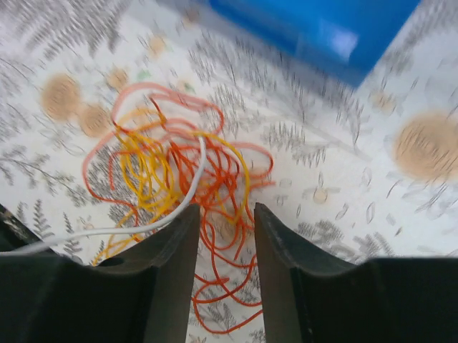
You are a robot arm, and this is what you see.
How far past the fingertips, in the pointing direction, is the blue plastic three-compartment tray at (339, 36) (millimetres)? Return JSON.
=> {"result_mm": 64}
lateral offset of the blue plastic three-compartment tray from the gripper fingers (millimetres)? Return JSON. Positive means right.
=> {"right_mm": 57}
